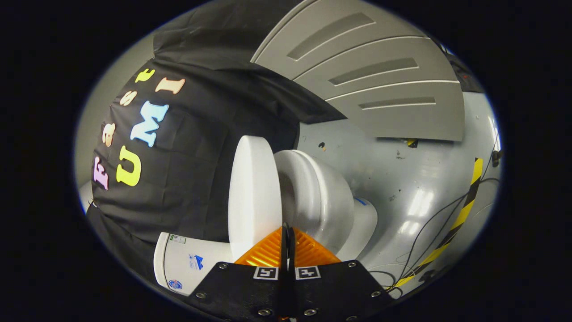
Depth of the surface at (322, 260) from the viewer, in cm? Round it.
Roughly 8 centimetres.

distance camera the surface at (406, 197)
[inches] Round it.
Roughly 11 inches.

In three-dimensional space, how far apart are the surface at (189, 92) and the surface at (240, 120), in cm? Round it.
Roughly 49 centimetres.

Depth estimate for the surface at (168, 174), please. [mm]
Roughly 716 millimetres.

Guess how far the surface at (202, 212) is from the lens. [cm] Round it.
Roughly 80 centimetres.

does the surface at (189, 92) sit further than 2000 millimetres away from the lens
No.

